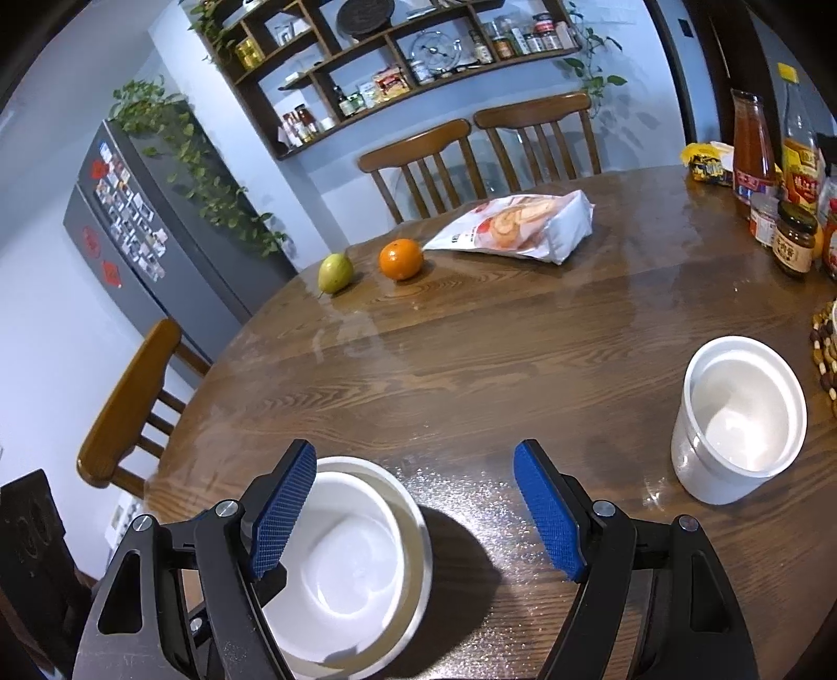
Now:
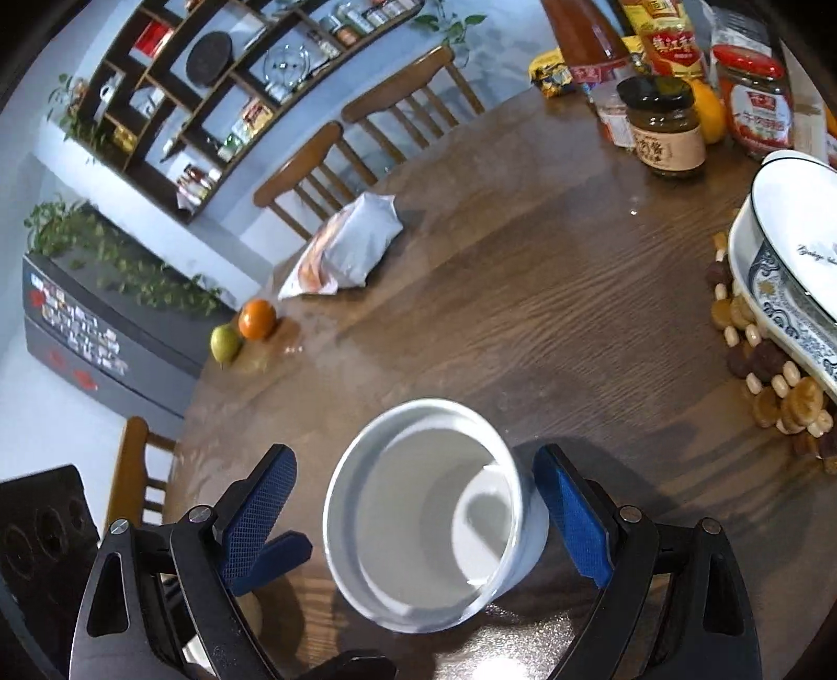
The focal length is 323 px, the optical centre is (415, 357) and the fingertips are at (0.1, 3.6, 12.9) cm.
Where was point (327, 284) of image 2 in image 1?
[531, 249]
